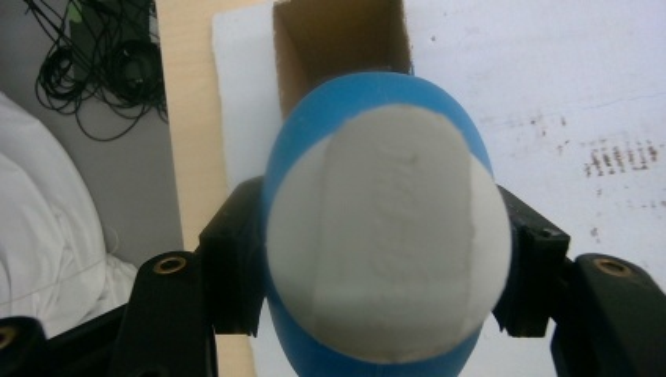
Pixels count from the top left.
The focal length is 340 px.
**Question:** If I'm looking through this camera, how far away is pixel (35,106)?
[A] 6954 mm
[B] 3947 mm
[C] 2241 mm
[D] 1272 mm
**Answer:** D

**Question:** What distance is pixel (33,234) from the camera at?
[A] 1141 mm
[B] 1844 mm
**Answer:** A

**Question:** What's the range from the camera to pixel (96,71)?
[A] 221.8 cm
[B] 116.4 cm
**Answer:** B

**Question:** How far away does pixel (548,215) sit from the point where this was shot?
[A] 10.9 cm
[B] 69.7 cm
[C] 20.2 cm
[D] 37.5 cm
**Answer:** D

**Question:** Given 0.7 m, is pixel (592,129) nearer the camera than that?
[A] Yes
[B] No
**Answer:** A

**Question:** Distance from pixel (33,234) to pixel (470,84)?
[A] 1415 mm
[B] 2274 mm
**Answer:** A

